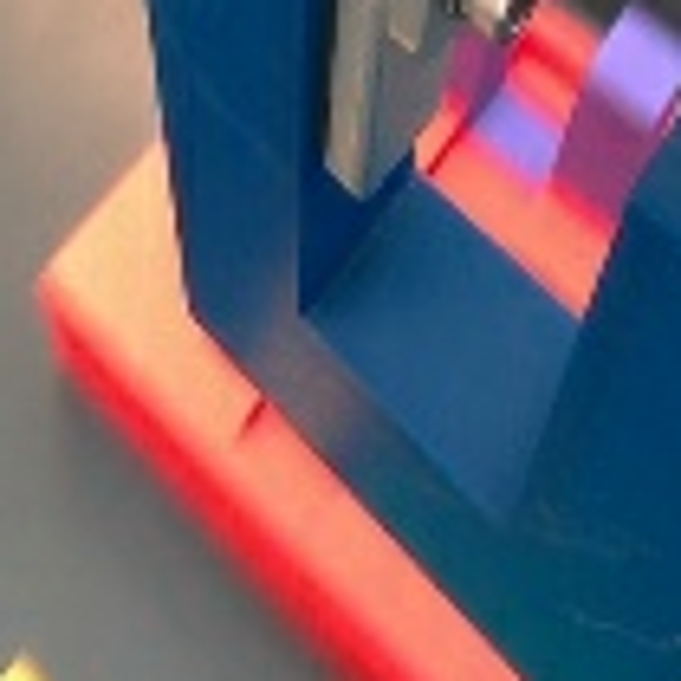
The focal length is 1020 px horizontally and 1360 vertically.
| farther of point x=515, y=450 and point x=16, y=437 | point x=16, y=437 |
| point x=87, y=346 distance from viewpoint | 15.9 inches |
| depth at point x=113, y=204 | 16.3 inches |
| 3D distance between point x=113, y=204 and point x=515, y=450 | 11.2 inches |
| point x=152, y=548 camera distance | 16.4 inches |
